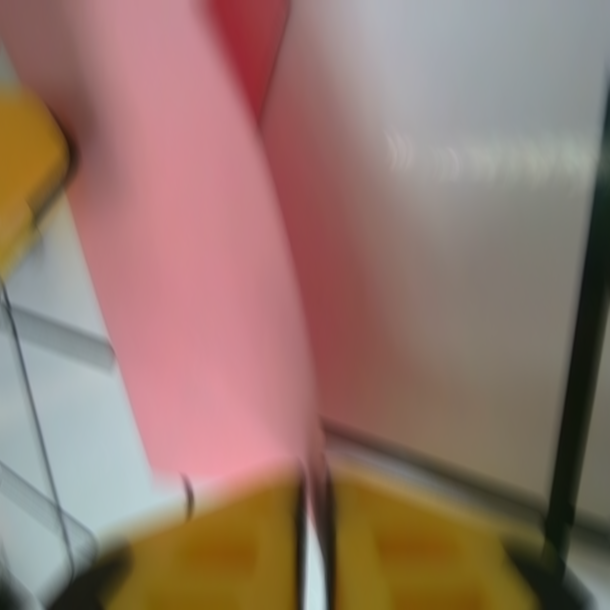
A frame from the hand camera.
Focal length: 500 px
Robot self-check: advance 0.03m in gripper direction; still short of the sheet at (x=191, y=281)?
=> Yes.
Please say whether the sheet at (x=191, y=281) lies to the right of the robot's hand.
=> No.
